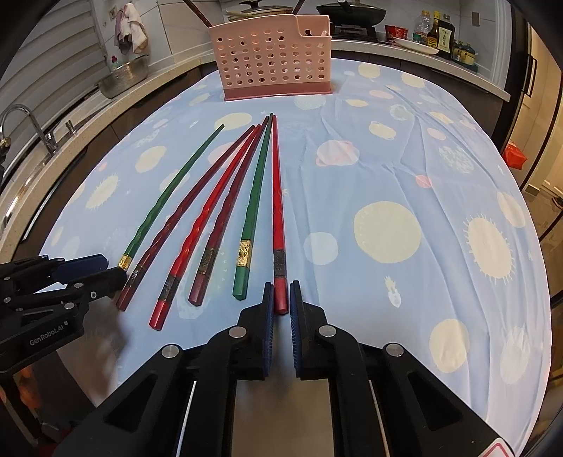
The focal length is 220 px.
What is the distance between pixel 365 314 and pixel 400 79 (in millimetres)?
512

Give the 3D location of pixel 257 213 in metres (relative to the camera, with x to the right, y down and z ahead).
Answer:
(-0.019, -0.017, 0.162)

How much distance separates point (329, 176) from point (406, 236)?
0.080 m

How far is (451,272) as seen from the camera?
11.8cm

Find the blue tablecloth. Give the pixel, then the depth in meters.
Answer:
(387,175), 0.173 meters

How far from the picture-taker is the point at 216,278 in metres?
0.135

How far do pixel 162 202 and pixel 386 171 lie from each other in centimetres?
21.1

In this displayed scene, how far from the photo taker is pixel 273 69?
0.863ft

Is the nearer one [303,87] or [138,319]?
[138,319]

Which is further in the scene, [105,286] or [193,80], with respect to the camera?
[193,80]

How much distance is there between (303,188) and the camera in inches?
6.77

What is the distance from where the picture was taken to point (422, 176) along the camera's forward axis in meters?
0.170

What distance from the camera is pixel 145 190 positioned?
20.0 centimetres

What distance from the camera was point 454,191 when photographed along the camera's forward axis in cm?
15.8

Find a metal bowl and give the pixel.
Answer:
(123, 79)

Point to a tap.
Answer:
(40,129)

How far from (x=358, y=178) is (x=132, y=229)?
0.210 meters

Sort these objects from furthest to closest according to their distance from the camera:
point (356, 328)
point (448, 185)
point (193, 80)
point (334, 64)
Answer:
point (193, 80), point (334, 64), point (448, 185), point (356, 328)

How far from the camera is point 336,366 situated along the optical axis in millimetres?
62

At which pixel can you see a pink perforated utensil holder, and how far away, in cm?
[272, 58], 24.6 cm

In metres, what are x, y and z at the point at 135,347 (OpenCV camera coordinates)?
(-0.100, 0.076, 0.109)
